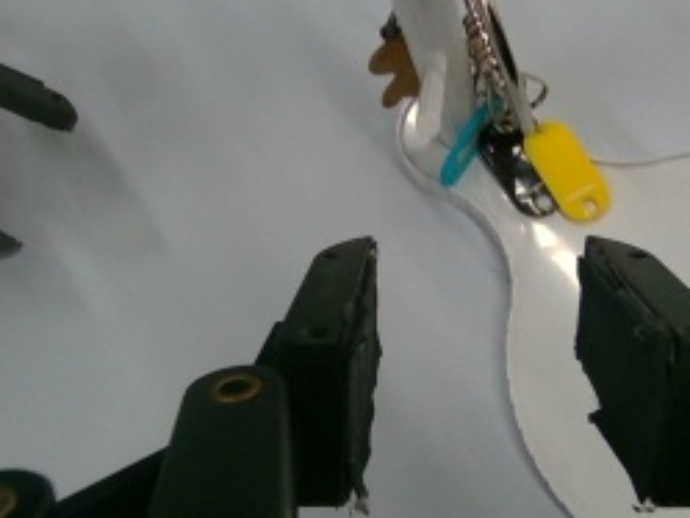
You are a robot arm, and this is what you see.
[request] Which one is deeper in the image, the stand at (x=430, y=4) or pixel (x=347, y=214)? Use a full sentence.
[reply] Of pixel (x=347, y=214) and the stand at (x=430, y=4), the one farther from the camera is pixel (x=347, y=214).
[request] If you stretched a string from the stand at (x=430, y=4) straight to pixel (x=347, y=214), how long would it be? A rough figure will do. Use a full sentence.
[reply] The distance from the stand at (x=430, y=4) to pixel (x=347, y=214) is 13 centimeters.
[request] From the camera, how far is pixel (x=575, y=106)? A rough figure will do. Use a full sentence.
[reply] The image puts pixel (x=575, y=106) at a depth of 26 centimeters.
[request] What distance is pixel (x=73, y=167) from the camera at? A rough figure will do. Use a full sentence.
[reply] The distance between the lens and pixel (x=73, y=167) is 34 centimeters.
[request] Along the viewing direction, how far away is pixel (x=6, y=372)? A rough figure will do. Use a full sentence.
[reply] By my estimate, pixel (x=6, y=372) is 32 centimeters from the camera.
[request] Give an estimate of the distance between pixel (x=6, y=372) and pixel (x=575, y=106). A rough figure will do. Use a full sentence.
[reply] Pixel (x=6, y=372) and pixel (x=575, y=106) sit about 31 centimeters from each other.
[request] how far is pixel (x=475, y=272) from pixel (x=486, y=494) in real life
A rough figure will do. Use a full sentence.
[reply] In the real scene, pixel (x=486, y=494) and pixel (x=475, y=272) are separated by 9 centimeters, point to point.
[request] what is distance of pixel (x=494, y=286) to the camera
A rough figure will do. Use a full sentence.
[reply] The camera sees pixel (x=494, y=286) at a depth of 26 centimeters.
